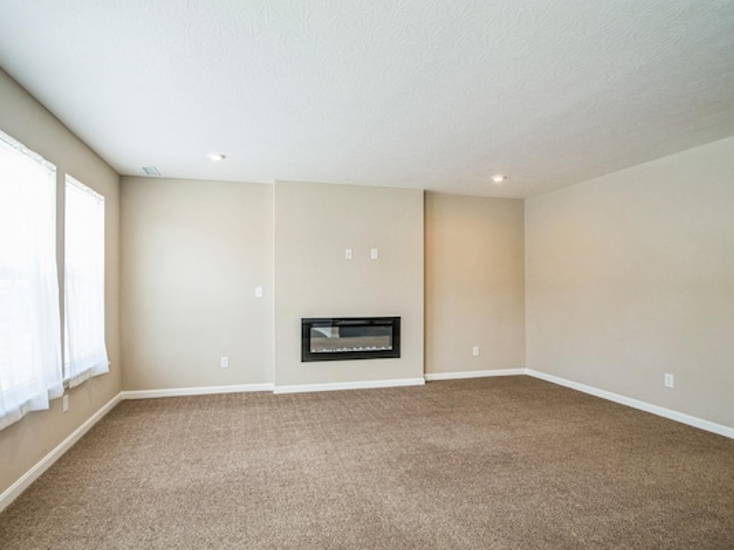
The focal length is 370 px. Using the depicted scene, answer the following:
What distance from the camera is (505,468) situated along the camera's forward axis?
2.66 meters

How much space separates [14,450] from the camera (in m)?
2.11

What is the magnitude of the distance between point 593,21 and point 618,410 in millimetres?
3670

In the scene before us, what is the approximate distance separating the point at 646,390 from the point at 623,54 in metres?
3.38

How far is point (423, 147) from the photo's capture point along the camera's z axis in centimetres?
342

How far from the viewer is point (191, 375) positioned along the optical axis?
4.29 m

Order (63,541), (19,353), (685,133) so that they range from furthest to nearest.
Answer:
(685,133) > (19,353) > (63,541)

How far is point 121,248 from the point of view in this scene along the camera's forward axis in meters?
4.12

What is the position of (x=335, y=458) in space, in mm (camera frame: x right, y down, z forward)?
(-244, 1370, 2738)

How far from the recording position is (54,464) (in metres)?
2.51

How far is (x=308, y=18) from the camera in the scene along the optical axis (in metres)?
1.72

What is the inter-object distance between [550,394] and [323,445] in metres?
2.95

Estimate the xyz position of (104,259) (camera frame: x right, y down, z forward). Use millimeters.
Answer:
(-2683, -153, 3635)

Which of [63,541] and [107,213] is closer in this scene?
[63,541]

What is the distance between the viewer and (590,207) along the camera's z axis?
460 centimetres

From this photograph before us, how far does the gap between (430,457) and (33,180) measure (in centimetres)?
337

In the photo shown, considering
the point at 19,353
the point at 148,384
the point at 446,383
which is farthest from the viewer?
the point at 446,383

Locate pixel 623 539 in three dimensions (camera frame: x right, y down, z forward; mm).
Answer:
(1286, 1337, 1939)

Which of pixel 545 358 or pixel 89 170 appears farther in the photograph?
pixel 545 358

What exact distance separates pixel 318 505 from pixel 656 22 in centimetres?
303

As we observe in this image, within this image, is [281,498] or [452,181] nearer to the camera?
[281,498]

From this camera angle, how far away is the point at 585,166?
4.08 metres

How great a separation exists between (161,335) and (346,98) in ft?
11.3
